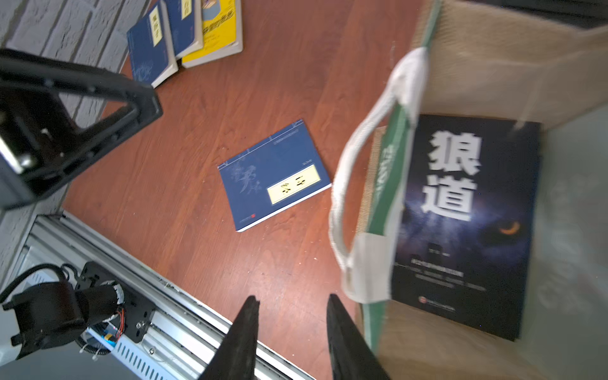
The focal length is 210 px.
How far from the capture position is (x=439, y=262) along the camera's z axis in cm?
23.3

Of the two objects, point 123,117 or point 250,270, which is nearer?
point 123,117

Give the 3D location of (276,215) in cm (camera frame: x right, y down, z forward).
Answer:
(-3.7, 4.5, 38.5)

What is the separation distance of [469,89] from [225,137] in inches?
15.08

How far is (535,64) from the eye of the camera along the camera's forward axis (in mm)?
158

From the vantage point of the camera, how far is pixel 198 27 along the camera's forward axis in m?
0.458

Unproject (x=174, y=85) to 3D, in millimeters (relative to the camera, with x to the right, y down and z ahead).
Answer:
(-275, -216, 478)

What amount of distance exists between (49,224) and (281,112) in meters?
0.596

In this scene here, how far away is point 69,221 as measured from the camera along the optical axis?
49.6 centimetres

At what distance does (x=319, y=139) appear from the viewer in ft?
1.264

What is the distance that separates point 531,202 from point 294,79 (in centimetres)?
37.7

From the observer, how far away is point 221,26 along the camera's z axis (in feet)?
1.486

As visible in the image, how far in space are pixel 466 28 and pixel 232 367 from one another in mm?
219

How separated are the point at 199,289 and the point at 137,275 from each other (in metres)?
0.151

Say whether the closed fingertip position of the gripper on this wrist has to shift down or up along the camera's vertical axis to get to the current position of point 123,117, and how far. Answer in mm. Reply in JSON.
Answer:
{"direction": "up", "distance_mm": 91}

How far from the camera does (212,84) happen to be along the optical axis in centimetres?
45.4

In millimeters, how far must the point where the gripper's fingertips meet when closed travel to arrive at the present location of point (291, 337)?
312

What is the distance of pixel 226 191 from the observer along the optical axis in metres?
0.409

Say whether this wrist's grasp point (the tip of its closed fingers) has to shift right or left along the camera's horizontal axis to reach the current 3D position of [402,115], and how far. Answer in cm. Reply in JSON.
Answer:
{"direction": "right", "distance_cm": 7.3}

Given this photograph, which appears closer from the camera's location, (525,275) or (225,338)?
(225,338)

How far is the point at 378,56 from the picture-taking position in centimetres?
38.1

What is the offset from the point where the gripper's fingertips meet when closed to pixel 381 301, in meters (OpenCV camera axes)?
(0.058, 0.023, 0.053)

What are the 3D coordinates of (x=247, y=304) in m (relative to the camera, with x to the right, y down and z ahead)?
(-0.020, 0.045, 0.088)

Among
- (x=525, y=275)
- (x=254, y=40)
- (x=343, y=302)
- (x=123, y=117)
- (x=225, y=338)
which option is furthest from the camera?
(x=254, y=40)

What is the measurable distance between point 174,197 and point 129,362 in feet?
1.002

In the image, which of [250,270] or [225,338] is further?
[250,270]

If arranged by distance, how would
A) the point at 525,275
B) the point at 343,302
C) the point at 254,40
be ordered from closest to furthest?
the point at 525,275 → the point at 343,302 → the point at 254,40
